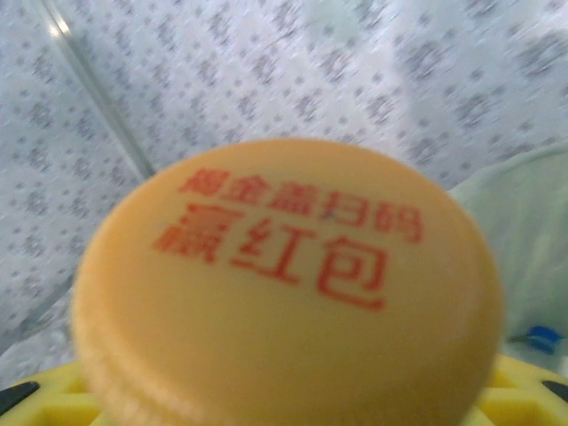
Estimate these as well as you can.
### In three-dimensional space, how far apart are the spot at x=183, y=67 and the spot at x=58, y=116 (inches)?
I'd say 11.8 inches.

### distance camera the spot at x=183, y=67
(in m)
0.600 meters, roughly.

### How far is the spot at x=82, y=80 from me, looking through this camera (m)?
Estimated at 0.713 meters.

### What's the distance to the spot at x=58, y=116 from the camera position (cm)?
It's about 69.2 centimeters away.

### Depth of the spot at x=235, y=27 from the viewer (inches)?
Close to 19.6 inches.

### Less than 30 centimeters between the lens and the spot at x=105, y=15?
no

